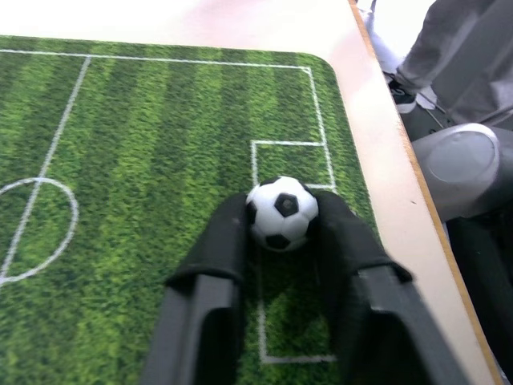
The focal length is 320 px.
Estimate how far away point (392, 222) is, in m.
0.112
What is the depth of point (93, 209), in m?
0.107
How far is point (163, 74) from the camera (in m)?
0.147
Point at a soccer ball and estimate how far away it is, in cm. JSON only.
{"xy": [282, 206], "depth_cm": 8.4}
